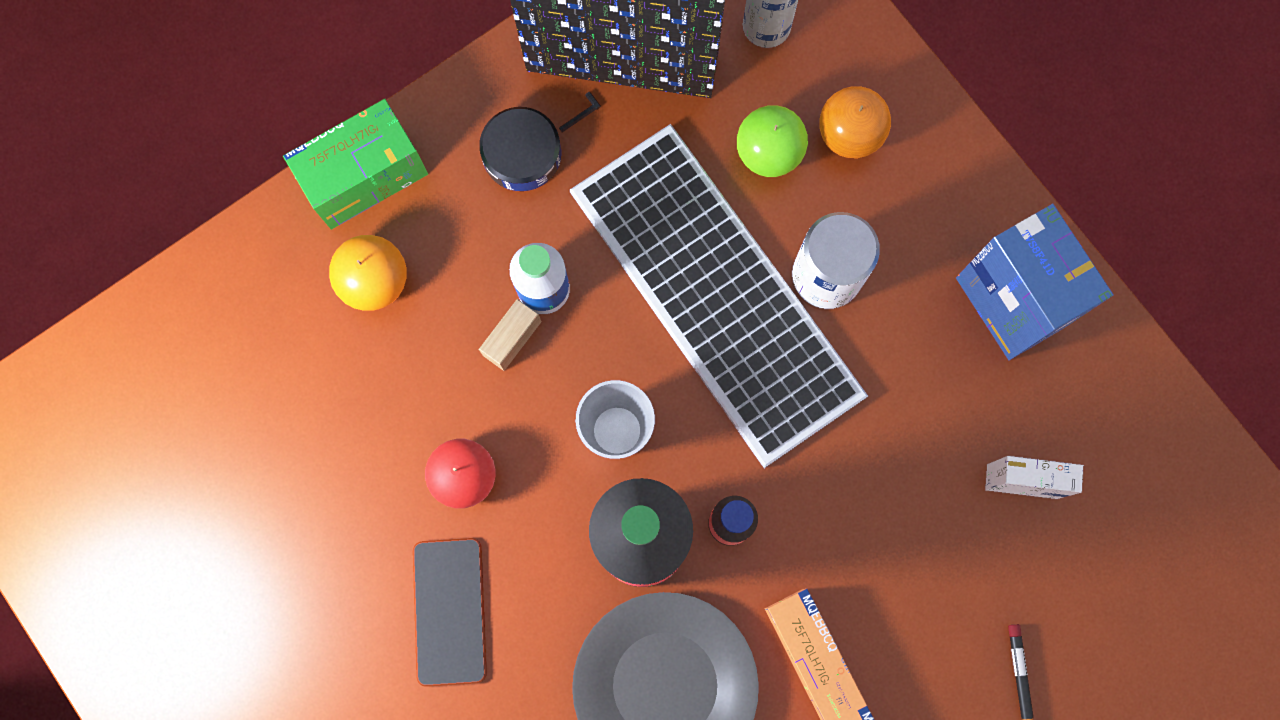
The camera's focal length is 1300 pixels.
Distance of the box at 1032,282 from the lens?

approx. 1.21 m

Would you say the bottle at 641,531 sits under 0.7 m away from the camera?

no

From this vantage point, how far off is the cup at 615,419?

approx. 1.34 m

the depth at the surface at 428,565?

approx. 1.31 m

